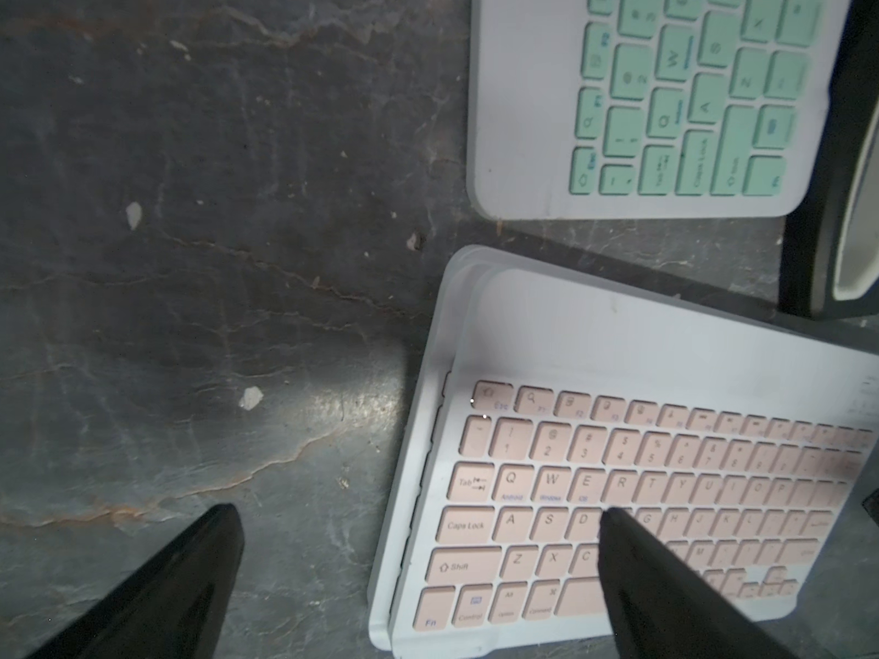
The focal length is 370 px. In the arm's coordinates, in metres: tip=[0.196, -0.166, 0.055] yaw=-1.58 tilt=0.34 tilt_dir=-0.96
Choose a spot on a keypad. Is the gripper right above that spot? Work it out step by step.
Keypad: pixel (694, 72)
Where the gripper would land: (381, 434)
Gap right in the image ≈ 0.113 m
Gap up in the image ≈ 0.118 m
Image right, in the arm's axes = (cos(yaw), sin(yaw)) = (cos(-1.58), sin(-1.58)) = (-0.009, -1.000)
Image up, in the arm's axes = (-sin(yaw), cos(yaw)) = (1.000, -0.009)
Move = gap right * image right + gap up * image up = 0.113 * (-0.009, -1.000) + 0.118 * (1.000, -0.009) = (0.117, -0.114) m
Goal = tip + move = (0.196, -0.166) + (0.117, -0.114) = (0.313, -0.280) m
Distance to move = sqrt(0.117^2 + (-0.114)^2) = 0.163 m
Lined up (within 0.02 m)? 0.163 >= 0.02, so no
